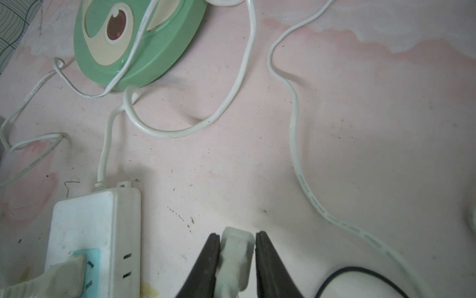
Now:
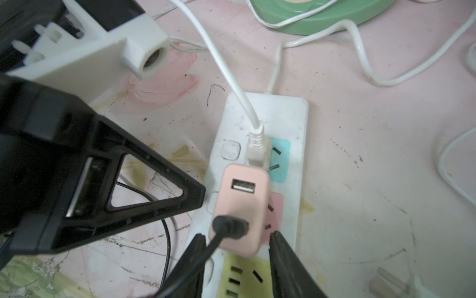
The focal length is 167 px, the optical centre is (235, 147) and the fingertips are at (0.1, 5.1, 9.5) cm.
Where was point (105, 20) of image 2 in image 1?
out of view
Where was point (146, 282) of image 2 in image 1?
out of view
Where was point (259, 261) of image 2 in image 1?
out of view
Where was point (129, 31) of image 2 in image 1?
out of view
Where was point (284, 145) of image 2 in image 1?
[95, 255]
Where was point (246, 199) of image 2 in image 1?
out of view
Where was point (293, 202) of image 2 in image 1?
out of view
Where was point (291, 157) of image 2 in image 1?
[101, 268]
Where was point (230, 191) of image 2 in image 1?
out of view
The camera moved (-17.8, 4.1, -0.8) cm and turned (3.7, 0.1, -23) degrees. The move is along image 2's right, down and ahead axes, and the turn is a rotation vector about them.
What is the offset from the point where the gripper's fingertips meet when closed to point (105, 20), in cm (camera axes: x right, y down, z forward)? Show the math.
Same point in image 1: out of view, so can't triangulate
Estimated depth ≈ 10.1 cm
Right of the camera ≈ -7.9 cm
Down from the camera ≈ -7.2 cm
Offset = (right, down, depth) − fingertips = (-7.9, -7.2, 10.1) − (0.1, 5.1, 9.5) = (-8.0, -12.3, 0.6) cm
Would closing now pinch that exact spot? no
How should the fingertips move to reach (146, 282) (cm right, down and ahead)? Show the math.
Same point in image 1: out of view, so can't triangulate
Estimated depth ≈ 14.4 cm
Right of the camera ≈ -7.7 cm
Down from the camera ≈ 10.9 cm
Offset = (right, down, depth) − fingertips = (-7.7, 10.9, 14.4) − (0.1, 5.1, 9.5) = (-7.8, 5.8, 4.9) cm
Would closing now pinch that exact spot? no
